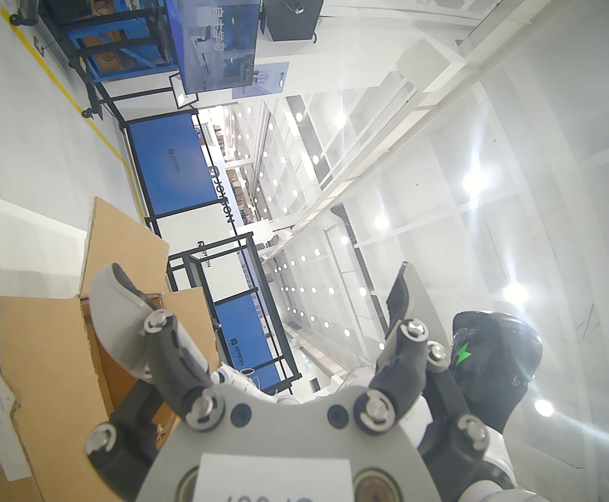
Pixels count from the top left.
How far does the camera sit from the box at (53, 352) (meters)?
Answer: Somewhere near 0.17 m.
I'm trying to tell which is farther from the camera, pixel (297, 371) or pixel (194, 212).
Answer: It's pixel (194, 212).
how far is pixel (448, 241) from pixel (297, 371) in real life
(Unit: meters)
Answer: About 4.58 m, straight-line.
From where this photo was taken, how far away is pixel (448, 241) (meters)?
Answer: Somewhere near 4.45 m.
